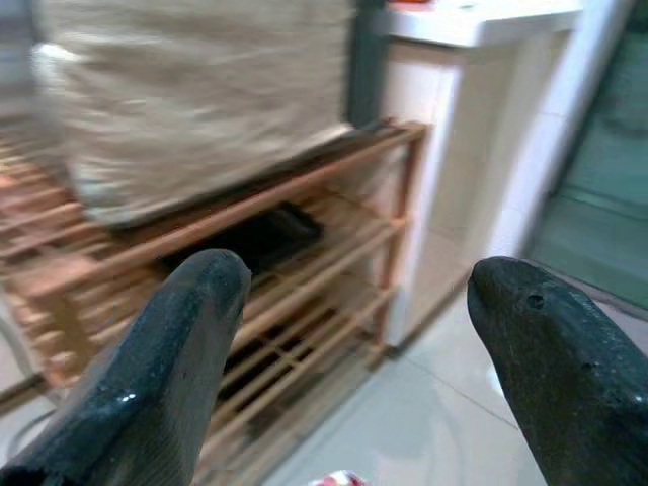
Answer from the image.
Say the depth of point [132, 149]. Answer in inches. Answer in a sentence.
Looking through the camera, point [132, 149] is about 13.4 in away.
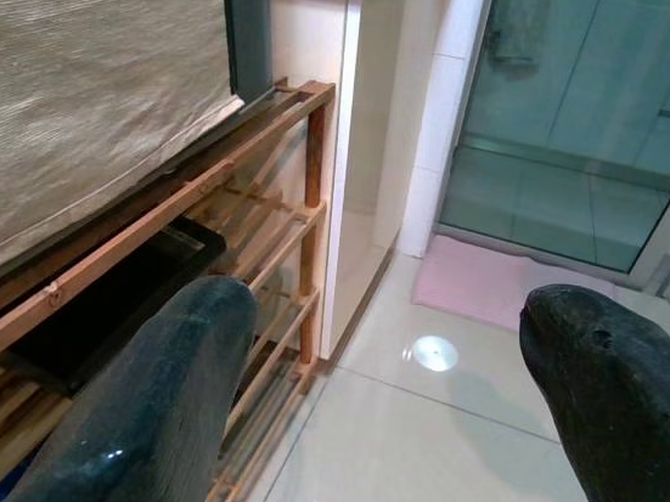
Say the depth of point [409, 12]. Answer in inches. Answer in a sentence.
Looking through the camera, point [409, 12] is about 30.9 in away.
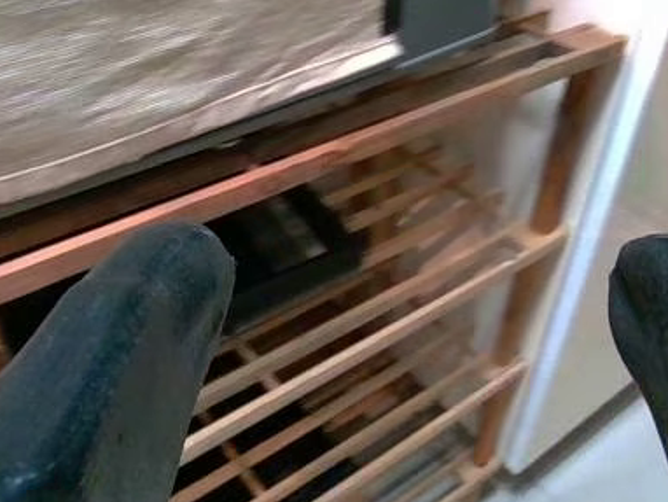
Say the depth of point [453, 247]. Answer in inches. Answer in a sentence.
Looking through the camera, point [453, 247] is about 25.3 in away.
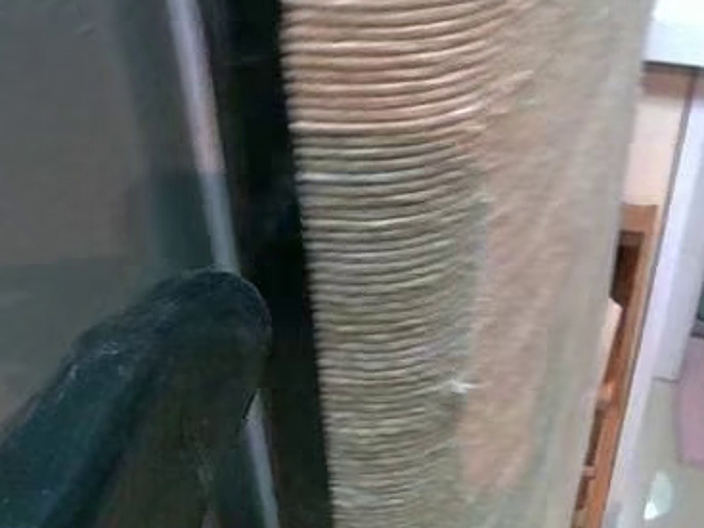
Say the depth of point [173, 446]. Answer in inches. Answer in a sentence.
Looking through the camera, point [173, 446] is about 3.0 in away.
